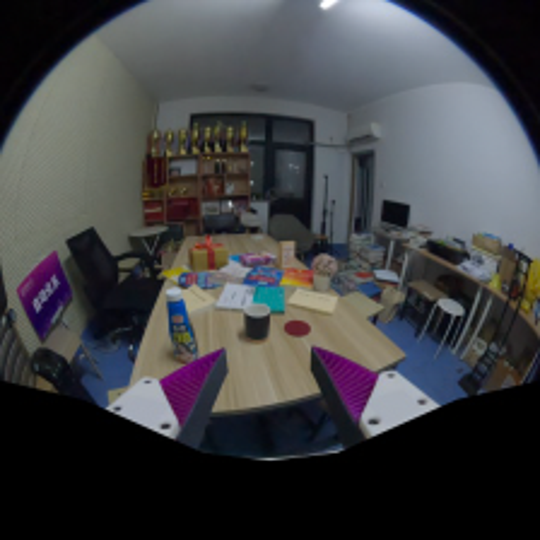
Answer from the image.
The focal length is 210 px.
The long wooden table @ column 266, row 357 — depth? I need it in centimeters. 55.9 cm from the camera.
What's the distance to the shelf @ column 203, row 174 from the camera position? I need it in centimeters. Approximately 305.8 cm.
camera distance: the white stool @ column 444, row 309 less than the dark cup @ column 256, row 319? no
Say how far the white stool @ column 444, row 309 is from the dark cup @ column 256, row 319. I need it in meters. My estimate is 1.715 m.
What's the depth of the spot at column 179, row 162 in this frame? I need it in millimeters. Close to 2988 mm.
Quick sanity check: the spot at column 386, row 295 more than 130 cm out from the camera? yes
